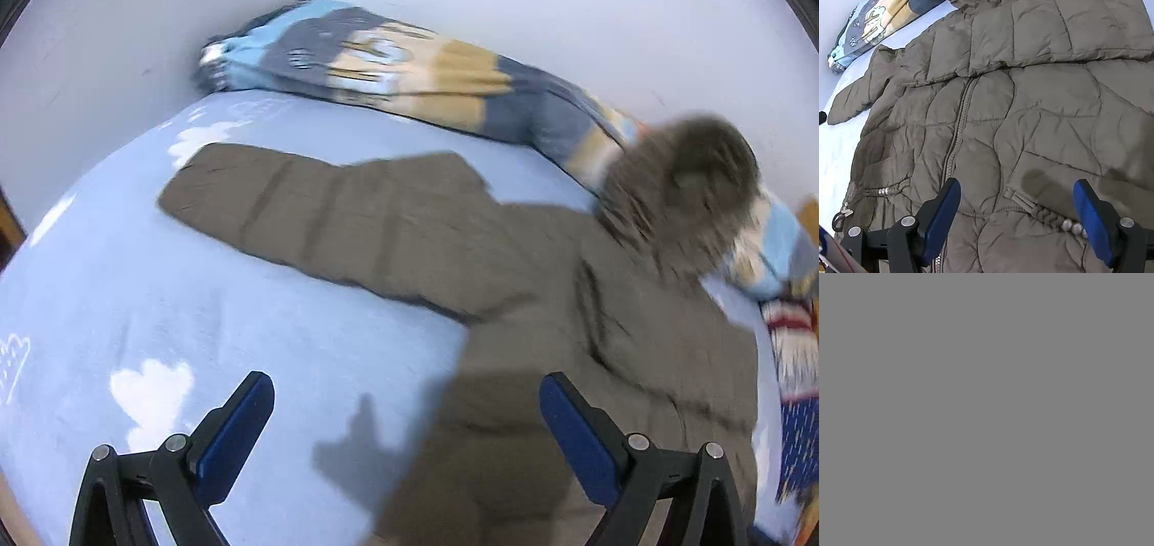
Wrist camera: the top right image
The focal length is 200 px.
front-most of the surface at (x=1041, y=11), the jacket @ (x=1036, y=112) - The jacket @ (x=1036, y=112).
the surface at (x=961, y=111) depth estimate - 23.7 centimetres.
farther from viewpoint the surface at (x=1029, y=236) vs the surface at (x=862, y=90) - The surface at (x=862, y=90).
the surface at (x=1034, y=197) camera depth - 16.2 centimetres.
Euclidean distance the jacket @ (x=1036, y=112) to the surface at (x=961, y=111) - 8.9 centimetres.
